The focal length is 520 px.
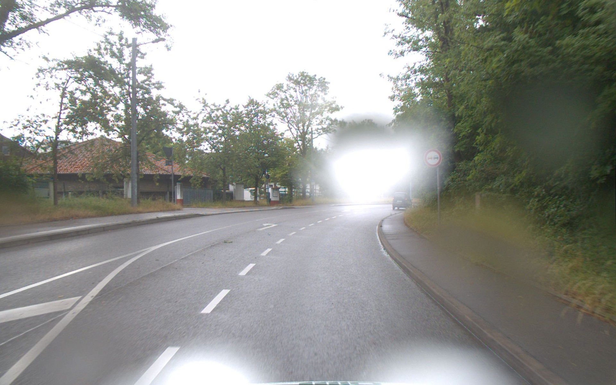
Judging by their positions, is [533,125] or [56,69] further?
[56,69]

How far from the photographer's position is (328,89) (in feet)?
215

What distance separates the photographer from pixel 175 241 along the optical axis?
14.7 m

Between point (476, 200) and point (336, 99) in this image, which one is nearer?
point (476, 200)

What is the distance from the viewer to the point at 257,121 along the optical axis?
48937 millimetres

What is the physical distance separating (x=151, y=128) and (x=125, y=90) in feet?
16.0

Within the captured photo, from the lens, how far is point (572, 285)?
686 cm

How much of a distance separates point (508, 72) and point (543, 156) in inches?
108

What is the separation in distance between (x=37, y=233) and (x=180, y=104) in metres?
15.5

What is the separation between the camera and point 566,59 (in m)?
7.05

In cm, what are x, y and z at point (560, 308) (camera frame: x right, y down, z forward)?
(298, 136, 624)

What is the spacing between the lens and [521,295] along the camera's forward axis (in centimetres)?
701

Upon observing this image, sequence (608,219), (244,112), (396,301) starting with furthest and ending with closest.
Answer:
1. (244,112)
2. (608,219)
3. (396,301)

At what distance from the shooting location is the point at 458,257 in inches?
434

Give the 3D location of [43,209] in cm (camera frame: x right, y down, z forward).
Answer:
(-1028, 72, 1976)

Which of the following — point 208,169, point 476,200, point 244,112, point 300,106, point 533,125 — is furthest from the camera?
point 300,106

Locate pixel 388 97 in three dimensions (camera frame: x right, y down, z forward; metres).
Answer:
(6.14, -7.18, 42.29)

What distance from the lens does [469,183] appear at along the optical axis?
59.2ft

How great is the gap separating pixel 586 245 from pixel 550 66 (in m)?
3.30

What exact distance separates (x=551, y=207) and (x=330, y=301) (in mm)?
6165

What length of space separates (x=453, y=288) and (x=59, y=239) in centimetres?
1103

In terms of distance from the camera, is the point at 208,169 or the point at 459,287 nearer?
the point at 459,287

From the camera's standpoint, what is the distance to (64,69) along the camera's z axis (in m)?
21.8
